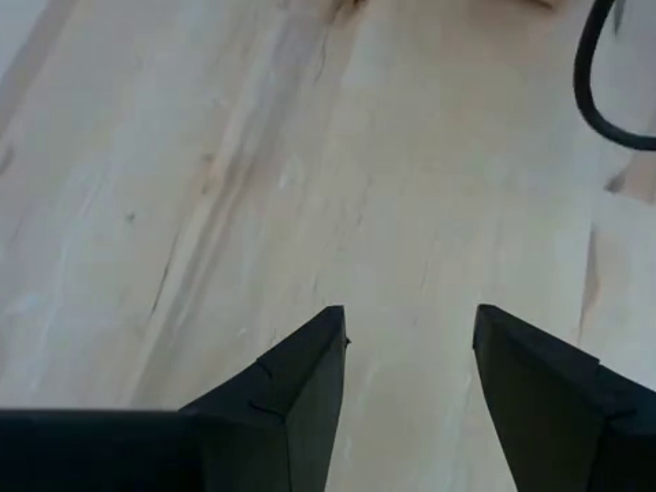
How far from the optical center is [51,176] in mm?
193

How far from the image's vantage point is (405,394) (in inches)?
6.93

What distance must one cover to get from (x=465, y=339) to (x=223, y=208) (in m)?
0.12

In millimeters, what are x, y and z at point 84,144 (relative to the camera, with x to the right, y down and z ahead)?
(-105, -44, 198)

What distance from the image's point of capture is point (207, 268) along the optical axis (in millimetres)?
186

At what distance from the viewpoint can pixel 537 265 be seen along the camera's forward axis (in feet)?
0.63

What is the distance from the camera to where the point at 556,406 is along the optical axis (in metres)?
0.06

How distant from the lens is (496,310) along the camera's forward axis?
3.85 inches

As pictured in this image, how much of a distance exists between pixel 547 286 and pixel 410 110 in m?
0.10

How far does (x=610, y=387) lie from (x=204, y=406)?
0.190ft

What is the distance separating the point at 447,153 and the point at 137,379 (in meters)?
0.16

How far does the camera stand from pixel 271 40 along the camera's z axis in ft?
0.71

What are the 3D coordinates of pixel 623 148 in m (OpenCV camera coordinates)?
(0.149, -0.049, 0.212)

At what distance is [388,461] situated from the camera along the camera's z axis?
0.17 metres

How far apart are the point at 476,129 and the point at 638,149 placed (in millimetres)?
85

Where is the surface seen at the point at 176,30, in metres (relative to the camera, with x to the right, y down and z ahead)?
(-0.072, -0.103, 0.216)

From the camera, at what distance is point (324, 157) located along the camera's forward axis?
0.662 ft

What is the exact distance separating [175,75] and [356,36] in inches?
3.50
